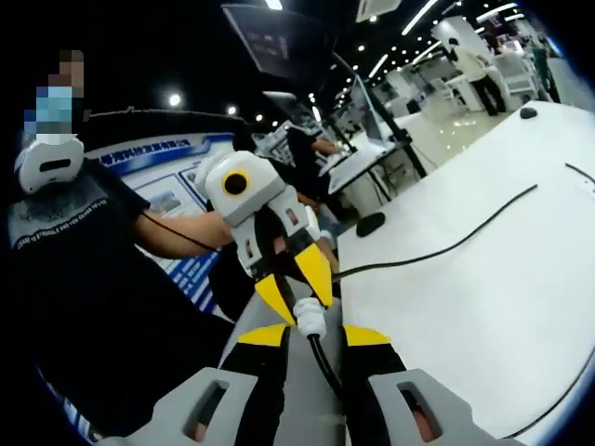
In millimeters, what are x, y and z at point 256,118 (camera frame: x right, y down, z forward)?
(-1023, -2310, 3463)

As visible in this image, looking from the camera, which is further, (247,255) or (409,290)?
(409,290)

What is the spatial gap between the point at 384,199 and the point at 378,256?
1.586m

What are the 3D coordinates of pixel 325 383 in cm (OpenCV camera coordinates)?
(3.2, 25.0, 25.3)

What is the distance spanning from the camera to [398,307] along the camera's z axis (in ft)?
0.950

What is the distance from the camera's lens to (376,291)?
355mm

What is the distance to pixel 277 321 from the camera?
32.5cm

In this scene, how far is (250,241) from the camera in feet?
0.617

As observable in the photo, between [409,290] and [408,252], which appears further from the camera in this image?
[408,252]

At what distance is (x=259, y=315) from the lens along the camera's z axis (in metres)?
0.320

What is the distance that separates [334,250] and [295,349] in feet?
2.461

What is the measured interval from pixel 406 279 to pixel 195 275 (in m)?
1.552

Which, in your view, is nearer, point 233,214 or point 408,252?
point 233,214

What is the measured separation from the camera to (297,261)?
158 millimetres

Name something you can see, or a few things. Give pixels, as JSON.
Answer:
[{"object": "black cable", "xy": [323, 360]}]

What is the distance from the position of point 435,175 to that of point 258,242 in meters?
0.589

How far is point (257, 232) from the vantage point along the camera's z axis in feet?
0.647

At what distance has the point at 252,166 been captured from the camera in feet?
0.585
